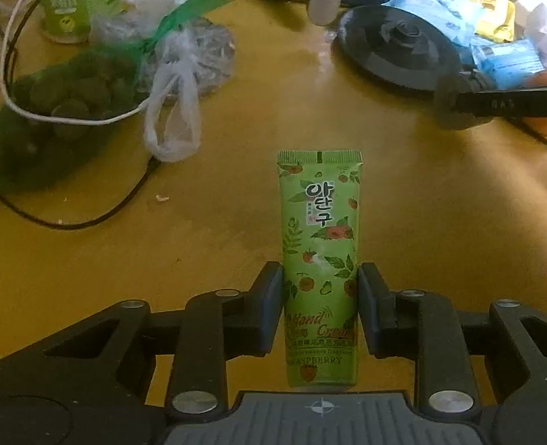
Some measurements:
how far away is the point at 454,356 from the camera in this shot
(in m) 0.07 m.
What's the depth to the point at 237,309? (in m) 0.11 m.
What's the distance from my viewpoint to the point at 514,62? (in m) 0.34 m.
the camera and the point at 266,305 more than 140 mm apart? No.
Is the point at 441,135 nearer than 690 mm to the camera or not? Yes.
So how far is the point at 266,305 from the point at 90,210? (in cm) 21 cm.
